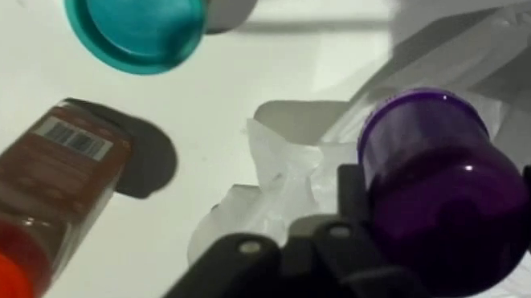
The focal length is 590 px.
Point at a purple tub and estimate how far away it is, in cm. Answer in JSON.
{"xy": [441, 205], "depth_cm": 15.1}
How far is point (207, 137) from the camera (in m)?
0.298
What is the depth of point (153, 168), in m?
0.307
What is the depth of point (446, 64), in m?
0.223
